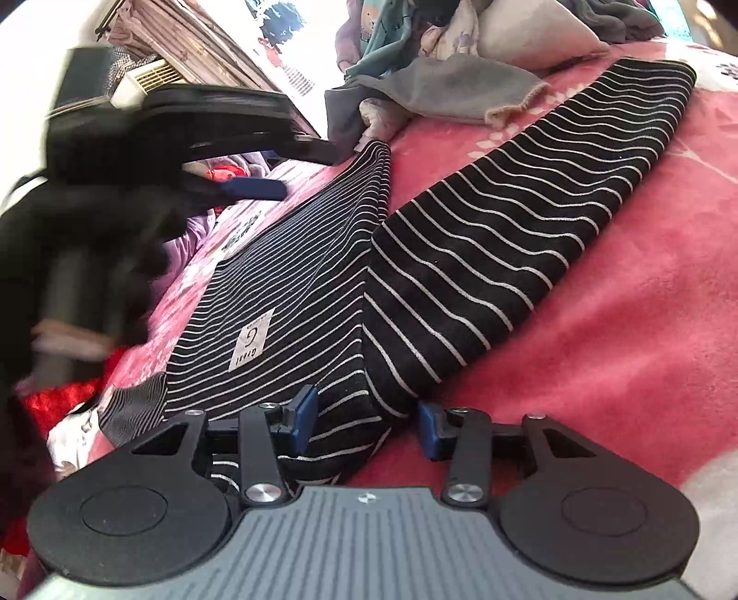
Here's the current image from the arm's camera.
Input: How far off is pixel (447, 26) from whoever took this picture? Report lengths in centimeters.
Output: approximately 32.2 cm
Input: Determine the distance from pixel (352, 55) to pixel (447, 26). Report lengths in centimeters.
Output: approximately 19.5 cm
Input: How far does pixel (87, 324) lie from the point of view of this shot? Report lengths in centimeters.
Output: approximately 11.3 cm
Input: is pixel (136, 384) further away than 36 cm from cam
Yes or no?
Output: yes
